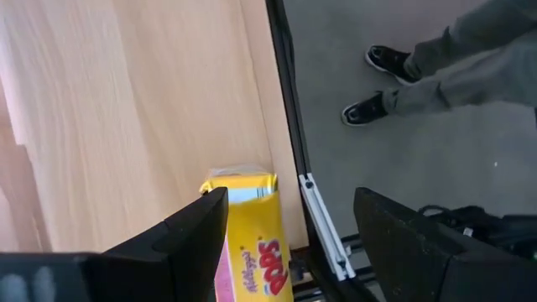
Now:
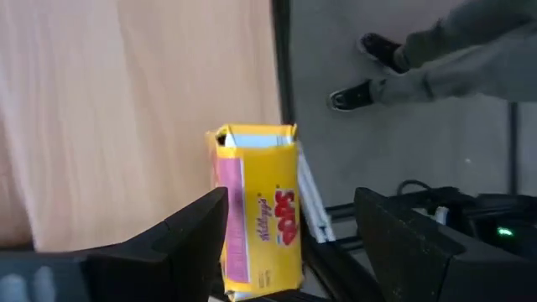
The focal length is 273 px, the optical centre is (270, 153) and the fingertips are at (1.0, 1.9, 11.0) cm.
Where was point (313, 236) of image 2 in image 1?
[333, 271]
